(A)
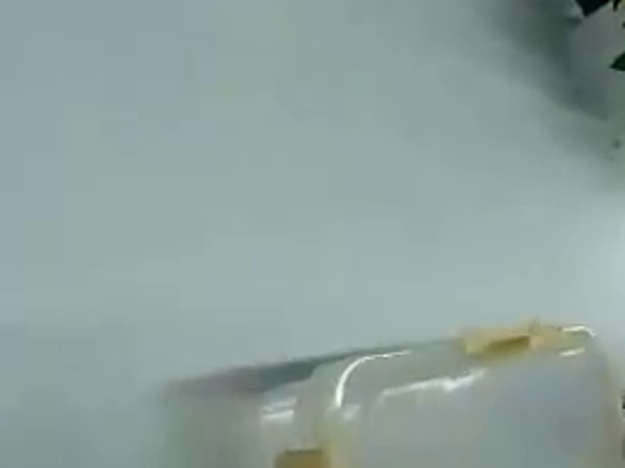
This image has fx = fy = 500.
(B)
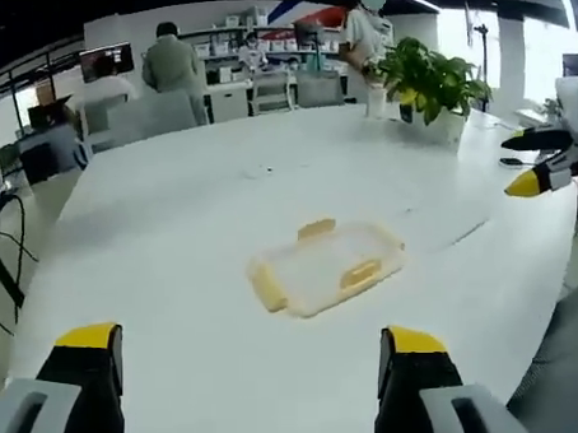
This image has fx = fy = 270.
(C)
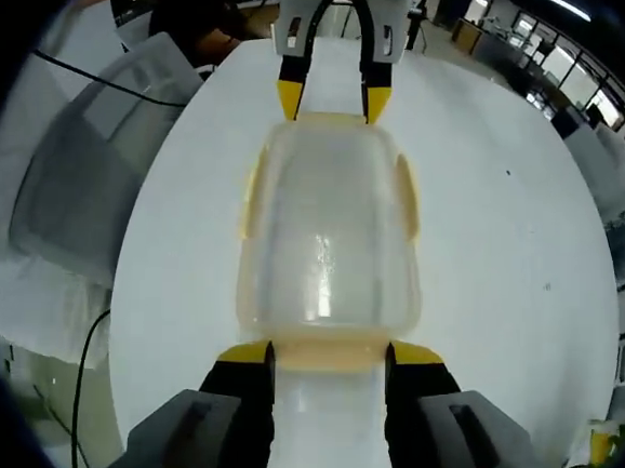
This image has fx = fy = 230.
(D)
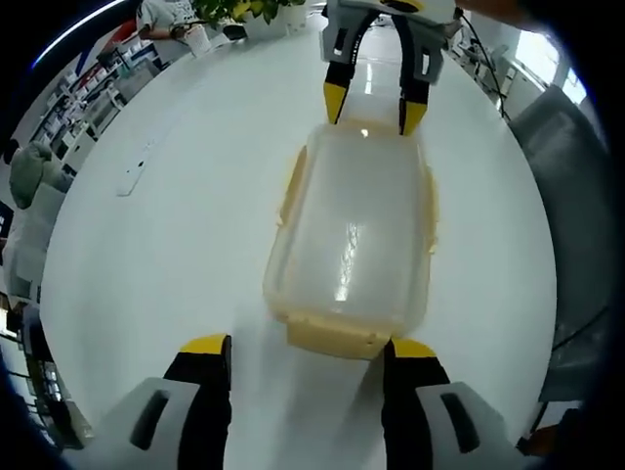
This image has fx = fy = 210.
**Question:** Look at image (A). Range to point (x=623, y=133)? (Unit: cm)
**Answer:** 44.7 cm

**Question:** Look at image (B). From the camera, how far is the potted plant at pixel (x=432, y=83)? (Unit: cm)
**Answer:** 63.8 cm

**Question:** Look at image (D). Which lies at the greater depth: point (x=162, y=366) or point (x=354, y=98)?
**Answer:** point (x=354, y=98)

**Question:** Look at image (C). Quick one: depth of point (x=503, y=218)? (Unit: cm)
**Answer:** 24.5 cm

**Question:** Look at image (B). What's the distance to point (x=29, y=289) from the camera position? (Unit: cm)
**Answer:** 26.5 cm

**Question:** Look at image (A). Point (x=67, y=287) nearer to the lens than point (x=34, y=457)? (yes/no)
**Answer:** no

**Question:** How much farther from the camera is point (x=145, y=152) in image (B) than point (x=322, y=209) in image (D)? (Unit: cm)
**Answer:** 64.7 cm

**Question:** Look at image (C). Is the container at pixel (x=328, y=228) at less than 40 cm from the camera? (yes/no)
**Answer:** yes

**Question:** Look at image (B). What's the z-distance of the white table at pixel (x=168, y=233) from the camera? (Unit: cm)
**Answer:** 39.9 cm

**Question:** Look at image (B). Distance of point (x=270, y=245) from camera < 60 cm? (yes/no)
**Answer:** yes

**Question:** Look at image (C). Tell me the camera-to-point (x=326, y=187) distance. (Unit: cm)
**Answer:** 20.4 cm

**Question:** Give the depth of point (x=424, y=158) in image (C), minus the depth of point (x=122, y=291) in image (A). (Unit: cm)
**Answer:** 10.0 cm

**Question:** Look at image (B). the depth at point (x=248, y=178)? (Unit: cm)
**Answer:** 56.1 cm

